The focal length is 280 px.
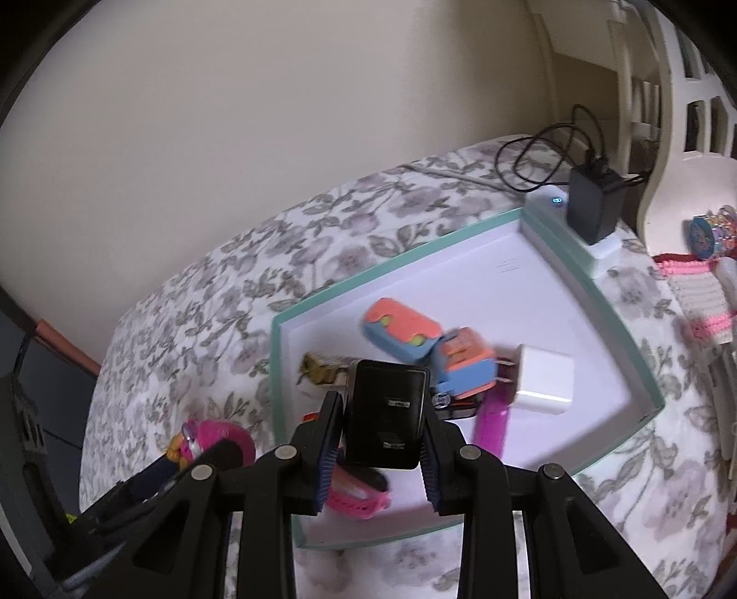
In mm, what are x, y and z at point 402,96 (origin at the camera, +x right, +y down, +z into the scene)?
(46, -365, 343)

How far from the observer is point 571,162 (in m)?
0.296

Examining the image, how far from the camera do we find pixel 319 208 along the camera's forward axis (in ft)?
1.423

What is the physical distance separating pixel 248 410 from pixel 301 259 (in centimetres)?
21.0

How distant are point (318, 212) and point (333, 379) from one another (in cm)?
33.2

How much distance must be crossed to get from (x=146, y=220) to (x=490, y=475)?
0.743m

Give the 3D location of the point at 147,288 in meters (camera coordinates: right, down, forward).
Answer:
(-0.652, -0.106, 0.620)

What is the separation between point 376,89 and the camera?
332 mm

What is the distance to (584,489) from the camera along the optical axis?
0.132m

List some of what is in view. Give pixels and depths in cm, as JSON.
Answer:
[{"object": "purple strip", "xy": [491, 426], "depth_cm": 17.5}, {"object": "black charger block", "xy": [387, 413], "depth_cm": 10.3}, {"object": "pink watch strap", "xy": [355, 502], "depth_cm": 17.1}, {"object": "teal-rimmed tray", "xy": [594, 295], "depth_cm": 17.7}, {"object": "white plug adapter", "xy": [544, 380], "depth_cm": 15.9}]

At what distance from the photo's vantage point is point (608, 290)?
0.193m

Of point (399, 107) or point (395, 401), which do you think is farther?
point (399, 107)

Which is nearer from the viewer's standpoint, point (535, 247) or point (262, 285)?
point (535, 247)

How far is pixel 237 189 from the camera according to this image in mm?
451

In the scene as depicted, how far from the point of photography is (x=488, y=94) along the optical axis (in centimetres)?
32.9

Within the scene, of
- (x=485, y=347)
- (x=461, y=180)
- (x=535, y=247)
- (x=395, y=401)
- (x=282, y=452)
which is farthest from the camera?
(x=461, y=180)

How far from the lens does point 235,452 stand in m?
0.124

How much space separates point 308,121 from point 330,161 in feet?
0.278
